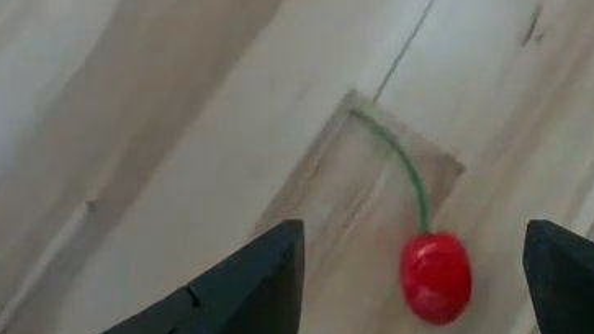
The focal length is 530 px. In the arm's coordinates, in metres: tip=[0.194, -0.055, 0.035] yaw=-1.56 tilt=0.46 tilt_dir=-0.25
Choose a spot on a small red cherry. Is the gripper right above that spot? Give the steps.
Small red cherry: at (437, 275)
Where the gripper would land: (389, 236)
Gap right in the picture ≈ 0.012 m
Gap up in the picture ≈ -0.010 m
Picture right, in the arm's axes = (cos(yaw), sin(yaw)) = (cos(-1.56), sin(-1.56)) = (0.011, -1.000)
Picture up, in the arm's axes = (-sin(yaw), cos(yaw)) = (1.000, 0.011)
Move = gap right · picture right + gap up · picture up = 0.012 · (0.011, -1.000) + (-0.010) · (1.000, 0.011) = (-0.010, -0.012) m
Target = tip + move = (0.194, -0.055) + (-0.010, -0.012) = (0.184, -0.067) m
Distance to move = √((-0.010)² + (-0.012)²) = 0.016 m
Lined up (within 0.02 m)? 0.016 < 0.02, so yes
